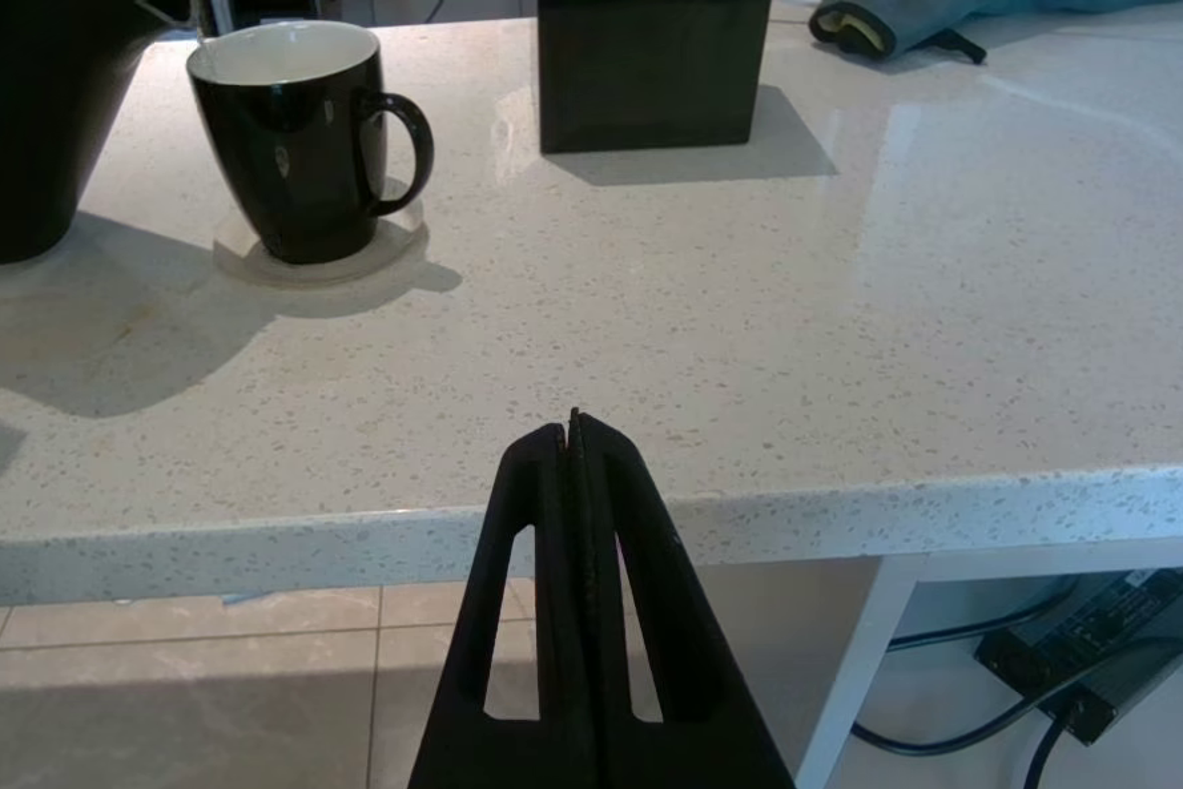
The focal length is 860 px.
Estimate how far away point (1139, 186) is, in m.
0.45
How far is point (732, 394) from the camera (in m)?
0.35
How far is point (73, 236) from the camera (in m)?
0.47
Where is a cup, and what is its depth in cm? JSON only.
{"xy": [304, 147], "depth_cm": 38.9}
